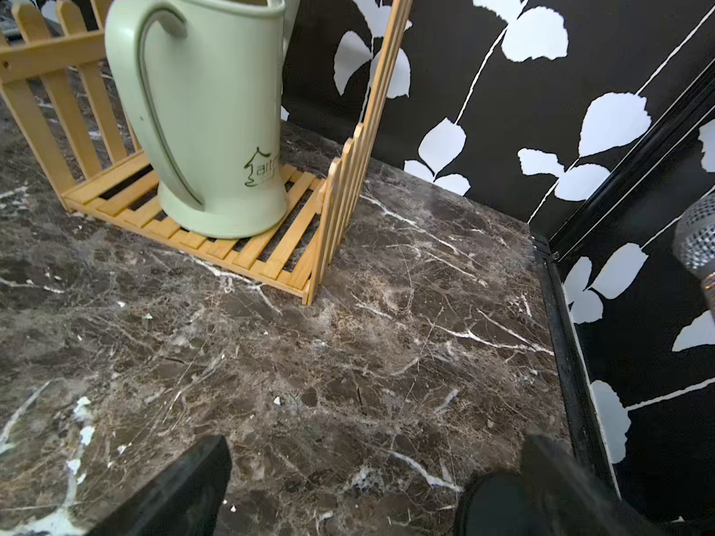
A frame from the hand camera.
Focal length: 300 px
[request] Which is closer: the point at column 375, row 228, the point at column 388, row 296?
1. the point at column 375, row 228
2. the point at column 388, row 296
[reply] 2
[request] distance from camera to the point at column 132, row 422?
1. 28 mm
2. 246 mm
3. 57 mm
4. 119 mm
[reply] 2
[request] Camera-to-point at column 23, row 193 range?
1. 359 mm
2. 788 mm
[reply] 1
